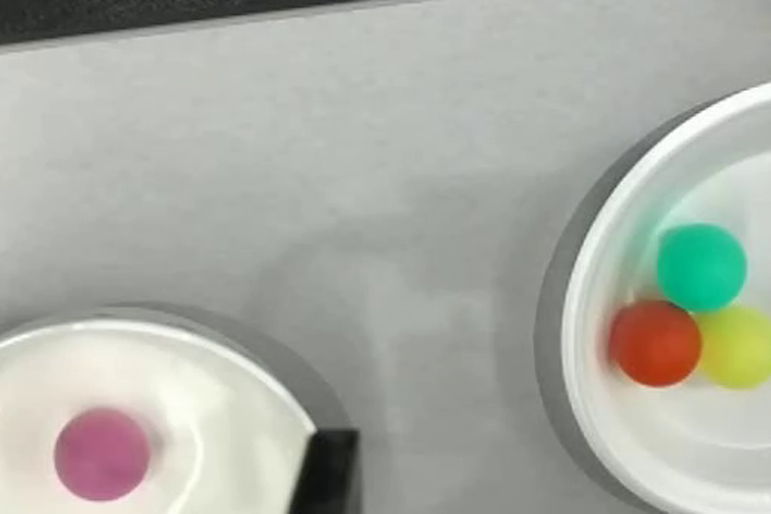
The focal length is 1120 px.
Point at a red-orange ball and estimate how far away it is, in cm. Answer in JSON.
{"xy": [656, 342], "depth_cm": 49.0}
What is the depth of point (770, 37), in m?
0.492
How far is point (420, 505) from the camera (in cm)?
55.3
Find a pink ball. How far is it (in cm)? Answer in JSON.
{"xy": [101, 454], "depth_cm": 47.1}
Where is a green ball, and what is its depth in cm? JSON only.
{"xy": [701, 267], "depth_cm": 49.4}
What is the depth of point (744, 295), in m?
0.533
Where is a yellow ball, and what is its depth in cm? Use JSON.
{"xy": [741, 345], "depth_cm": 50.8}
